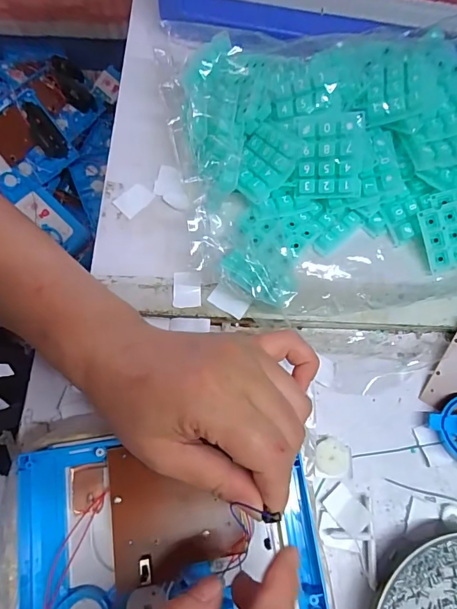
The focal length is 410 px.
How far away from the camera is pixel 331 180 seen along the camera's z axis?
1.021 ft

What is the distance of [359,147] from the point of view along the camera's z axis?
0.982 ft

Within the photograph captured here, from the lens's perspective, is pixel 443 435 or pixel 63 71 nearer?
pixel 443 435

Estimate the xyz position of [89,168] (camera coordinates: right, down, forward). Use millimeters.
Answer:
(-261, -256, 793)

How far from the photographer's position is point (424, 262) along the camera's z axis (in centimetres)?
32.8

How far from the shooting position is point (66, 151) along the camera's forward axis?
75.0 centimetres

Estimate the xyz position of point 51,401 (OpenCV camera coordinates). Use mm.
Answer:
(-125, 69, 298)

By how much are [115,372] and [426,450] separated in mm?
226

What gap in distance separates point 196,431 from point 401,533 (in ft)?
0.605

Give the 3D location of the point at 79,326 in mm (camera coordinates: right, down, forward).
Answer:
(-79, 12, 224)

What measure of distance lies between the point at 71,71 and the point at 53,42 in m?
0.130

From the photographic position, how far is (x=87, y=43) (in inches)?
37.75

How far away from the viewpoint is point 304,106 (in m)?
0.310

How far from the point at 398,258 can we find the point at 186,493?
0.237m

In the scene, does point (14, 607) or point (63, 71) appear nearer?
point (14, 607)

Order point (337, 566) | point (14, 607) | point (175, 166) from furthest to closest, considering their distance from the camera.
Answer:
1. point (175, 166)
2. point (337, 566)
3. point (14, 607)

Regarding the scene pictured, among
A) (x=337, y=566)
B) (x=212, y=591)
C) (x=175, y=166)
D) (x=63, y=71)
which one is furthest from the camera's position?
(x=63, y=71)

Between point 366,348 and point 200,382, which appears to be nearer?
point 200,382

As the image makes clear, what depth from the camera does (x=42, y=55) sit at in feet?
3.173

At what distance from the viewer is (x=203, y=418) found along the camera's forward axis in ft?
0.594

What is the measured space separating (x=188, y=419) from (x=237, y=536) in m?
0.100

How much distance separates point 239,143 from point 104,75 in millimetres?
827

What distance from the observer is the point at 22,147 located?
75.3 cm
